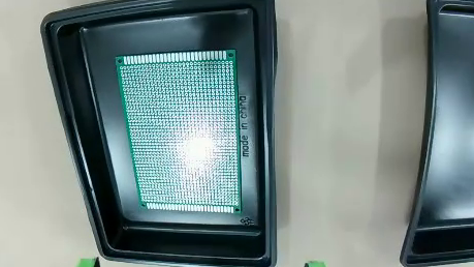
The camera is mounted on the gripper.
Planning a pinch grasp: is the thin green circuit board @ 179,95 narrower than the 0.048 m finger gap?
No
